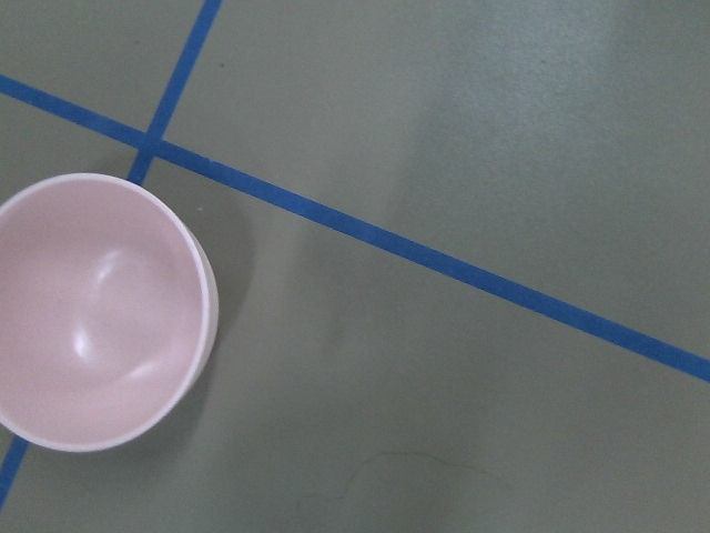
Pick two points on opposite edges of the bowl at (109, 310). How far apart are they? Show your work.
Physical size ~ 11.9 cm
Opposite edges: (109, 177), (109, 446)
Apparent size = 446 - 177 = 269 px
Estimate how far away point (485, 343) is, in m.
0.27
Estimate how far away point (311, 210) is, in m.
0.28
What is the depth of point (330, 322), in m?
0.27
